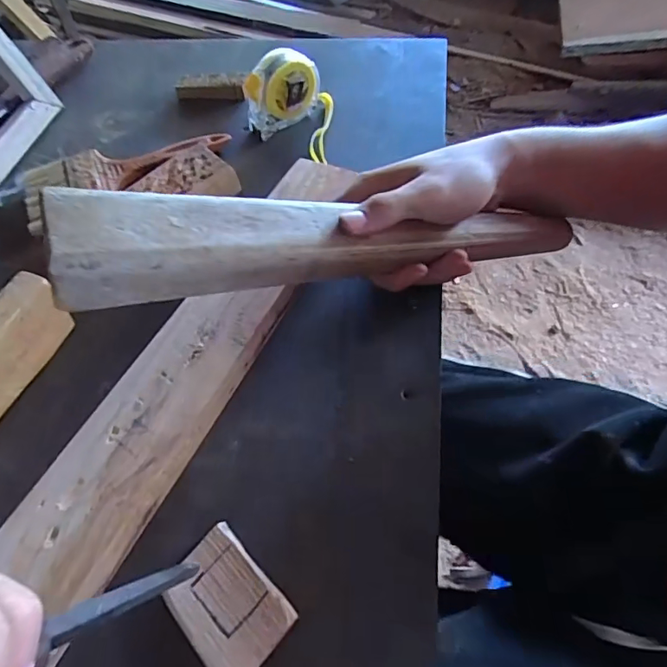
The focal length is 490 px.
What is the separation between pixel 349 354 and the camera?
1.077 feet

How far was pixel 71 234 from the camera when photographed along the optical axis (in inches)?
8.20

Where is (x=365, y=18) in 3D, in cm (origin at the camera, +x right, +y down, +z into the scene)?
(13.4, -132.0, 195.9)

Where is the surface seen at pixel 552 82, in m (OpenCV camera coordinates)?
(0.760, -0.878, 1.696)

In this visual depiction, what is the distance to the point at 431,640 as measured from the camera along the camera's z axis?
247 millimetres

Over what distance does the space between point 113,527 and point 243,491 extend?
2.65 inches

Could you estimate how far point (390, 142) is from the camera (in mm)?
471

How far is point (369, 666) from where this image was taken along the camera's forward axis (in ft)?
0.787

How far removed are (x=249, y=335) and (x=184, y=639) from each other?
0.161 metres

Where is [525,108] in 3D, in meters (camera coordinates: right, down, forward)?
(0.627, -0.741, 1.597)

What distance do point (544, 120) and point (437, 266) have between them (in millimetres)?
1575

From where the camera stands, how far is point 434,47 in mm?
516

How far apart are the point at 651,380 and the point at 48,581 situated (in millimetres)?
1191

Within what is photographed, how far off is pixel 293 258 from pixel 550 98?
5.411 ft

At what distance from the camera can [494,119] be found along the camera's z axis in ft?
5.369

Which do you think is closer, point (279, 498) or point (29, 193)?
point (279, 498)

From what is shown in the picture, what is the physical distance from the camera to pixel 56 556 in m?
0.245

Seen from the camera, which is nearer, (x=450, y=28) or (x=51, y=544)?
(x=51, y=544)

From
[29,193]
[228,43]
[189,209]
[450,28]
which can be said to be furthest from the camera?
[450,28]

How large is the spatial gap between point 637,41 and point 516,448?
1337 millimetres

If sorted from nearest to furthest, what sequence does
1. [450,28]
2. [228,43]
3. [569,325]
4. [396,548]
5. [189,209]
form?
[189,209] < [396,548] < [228,43] < [569,325] < [450,28]

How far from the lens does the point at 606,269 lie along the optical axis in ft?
4.163

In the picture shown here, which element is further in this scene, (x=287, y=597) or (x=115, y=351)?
(x=115, y=351)
